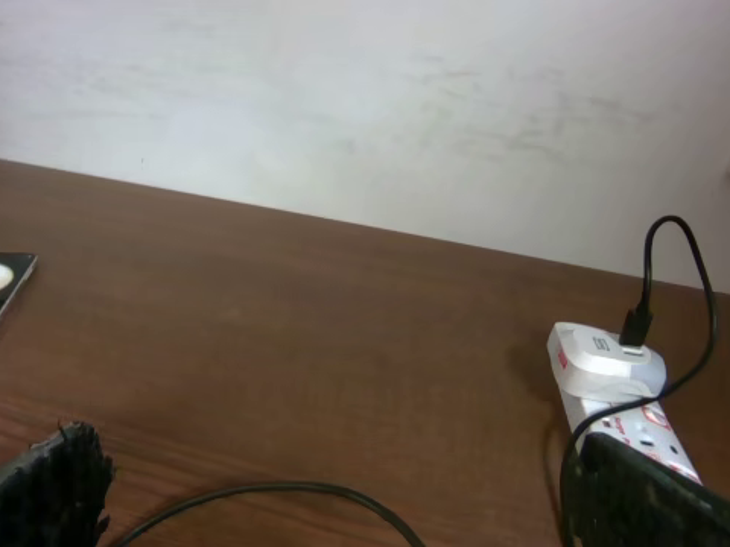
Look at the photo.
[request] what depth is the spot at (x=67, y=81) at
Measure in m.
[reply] Somewhere near 0.590 m.
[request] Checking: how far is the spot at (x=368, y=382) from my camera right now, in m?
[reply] Estimated at 0.373 m.
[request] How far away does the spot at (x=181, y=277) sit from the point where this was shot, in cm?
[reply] Approximately 46.3 cm.
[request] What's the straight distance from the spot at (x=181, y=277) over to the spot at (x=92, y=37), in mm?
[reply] Around 334 mm.
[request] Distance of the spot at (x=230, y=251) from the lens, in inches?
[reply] I'd estimate 20.5 in.
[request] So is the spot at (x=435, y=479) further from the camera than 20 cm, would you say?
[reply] Yes.
